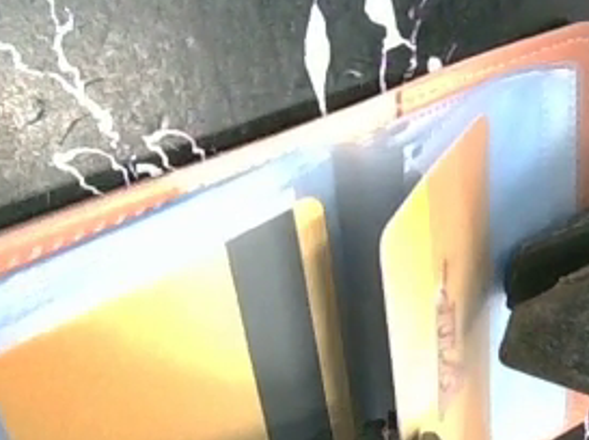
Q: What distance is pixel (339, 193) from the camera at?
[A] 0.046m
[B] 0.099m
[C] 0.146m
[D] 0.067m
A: [C]
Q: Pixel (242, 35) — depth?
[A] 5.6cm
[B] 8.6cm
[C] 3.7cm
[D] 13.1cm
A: [D]
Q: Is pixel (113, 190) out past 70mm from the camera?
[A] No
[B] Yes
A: [B]
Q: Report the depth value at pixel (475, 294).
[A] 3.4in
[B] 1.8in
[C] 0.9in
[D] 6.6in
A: [D]
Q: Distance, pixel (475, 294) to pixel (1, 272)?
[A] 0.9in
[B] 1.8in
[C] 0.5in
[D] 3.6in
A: [D]
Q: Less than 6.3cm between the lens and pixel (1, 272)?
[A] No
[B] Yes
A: [A]
